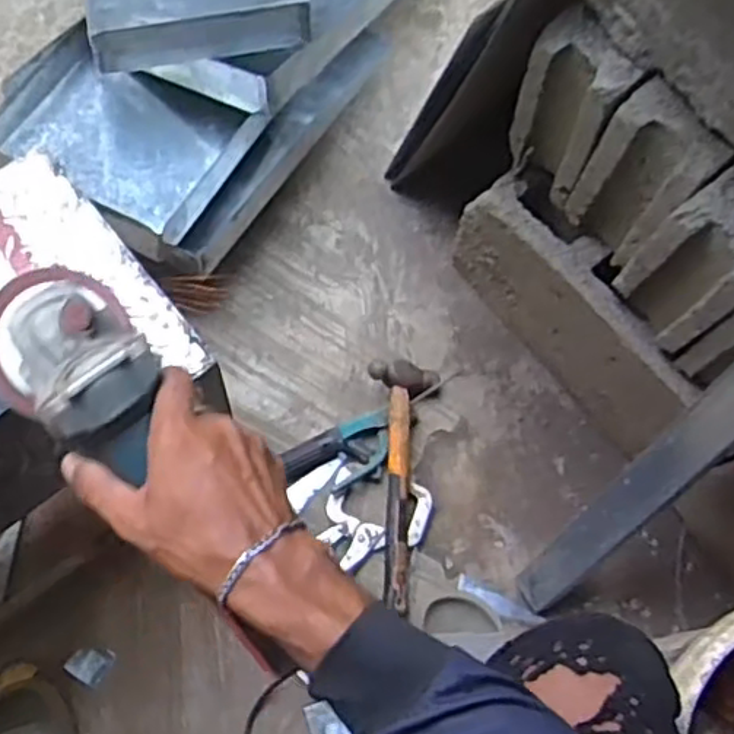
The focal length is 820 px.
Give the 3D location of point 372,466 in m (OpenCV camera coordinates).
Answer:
(0.003, 0.133, 1.045)

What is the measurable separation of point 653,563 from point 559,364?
0.279 m

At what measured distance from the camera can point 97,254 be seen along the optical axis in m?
0.798

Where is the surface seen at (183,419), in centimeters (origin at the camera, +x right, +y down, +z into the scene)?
(-9.9, 3.0, 42.5)

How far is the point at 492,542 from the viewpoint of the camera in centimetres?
105.4

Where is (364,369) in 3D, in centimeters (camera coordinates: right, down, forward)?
(-1.0, 1.2, 110.1)

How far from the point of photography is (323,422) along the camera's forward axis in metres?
1.087

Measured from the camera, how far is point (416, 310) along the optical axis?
3.793 ft

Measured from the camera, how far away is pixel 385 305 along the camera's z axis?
1.152 metres

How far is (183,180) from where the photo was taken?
3.482 ft

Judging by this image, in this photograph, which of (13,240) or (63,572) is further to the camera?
(63,572)

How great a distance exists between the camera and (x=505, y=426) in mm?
1106

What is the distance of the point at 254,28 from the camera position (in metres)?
1.017

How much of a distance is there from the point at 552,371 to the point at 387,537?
0.315m

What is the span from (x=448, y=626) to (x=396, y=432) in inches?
9.75

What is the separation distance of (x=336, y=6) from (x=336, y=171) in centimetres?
20.2

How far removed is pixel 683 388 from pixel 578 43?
36.4 cm

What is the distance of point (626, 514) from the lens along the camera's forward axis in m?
0.880

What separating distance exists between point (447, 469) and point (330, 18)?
60.6 cm
